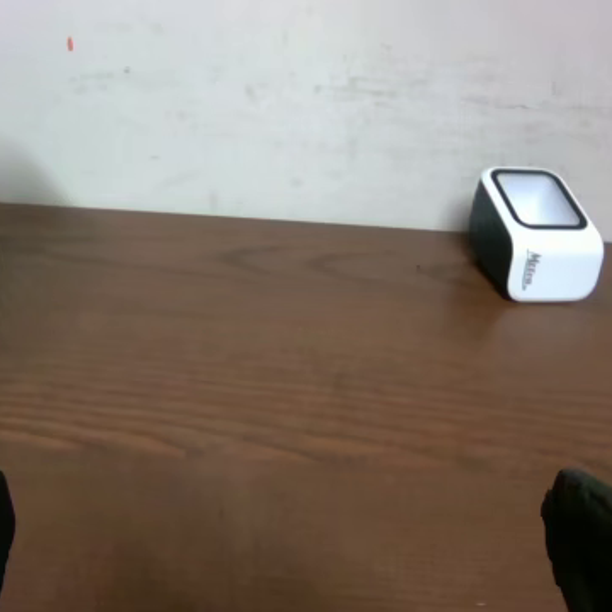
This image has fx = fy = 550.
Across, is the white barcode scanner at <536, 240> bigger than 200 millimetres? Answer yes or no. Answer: no
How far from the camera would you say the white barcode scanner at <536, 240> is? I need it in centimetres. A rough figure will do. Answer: Close to 47 centimetres.
